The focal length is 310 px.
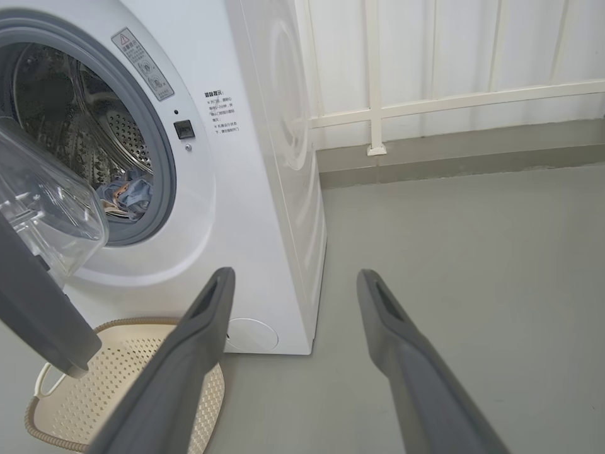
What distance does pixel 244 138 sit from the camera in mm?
341

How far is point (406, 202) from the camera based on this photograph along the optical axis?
3.127 feet

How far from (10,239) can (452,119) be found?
1231mm

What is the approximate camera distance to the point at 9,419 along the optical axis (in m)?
0.553

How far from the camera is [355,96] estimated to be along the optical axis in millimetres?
1024

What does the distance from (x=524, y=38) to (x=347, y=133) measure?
23.01 inches

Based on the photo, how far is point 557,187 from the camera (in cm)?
86.4

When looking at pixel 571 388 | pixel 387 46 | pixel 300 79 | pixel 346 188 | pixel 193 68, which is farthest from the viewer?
pixel 346 188

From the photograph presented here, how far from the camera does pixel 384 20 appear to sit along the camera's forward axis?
909 millimetres

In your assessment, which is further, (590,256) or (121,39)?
(590,256)

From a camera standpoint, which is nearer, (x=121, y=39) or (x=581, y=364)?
(x=121, y=39)

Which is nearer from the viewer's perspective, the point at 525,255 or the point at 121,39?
the point at 121,39

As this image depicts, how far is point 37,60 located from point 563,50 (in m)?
1.319

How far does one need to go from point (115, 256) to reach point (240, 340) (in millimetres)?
262

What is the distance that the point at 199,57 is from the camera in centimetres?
30.1

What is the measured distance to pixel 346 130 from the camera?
1.102 m

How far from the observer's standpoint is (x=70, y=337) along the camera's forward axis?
0.229 metres

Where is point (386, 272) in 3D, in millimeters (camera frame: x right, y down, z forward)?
(194, 103, 716)

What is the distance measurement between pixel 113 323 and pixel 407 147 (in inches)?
40.48

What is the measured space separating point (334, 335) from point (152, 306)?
343 millimetres

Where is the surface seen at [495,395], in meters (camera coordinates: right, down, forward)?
(0.285, 0.249, 0.456)

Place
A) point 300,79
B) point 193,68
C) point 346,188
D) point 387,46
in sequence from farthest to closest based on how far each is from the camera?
point 346,188 → point 387,46 → point 300,79 → point 193,68

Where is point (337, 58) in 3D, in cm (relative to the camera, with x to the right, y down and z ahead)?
(11.2, -53.5, 96.8)
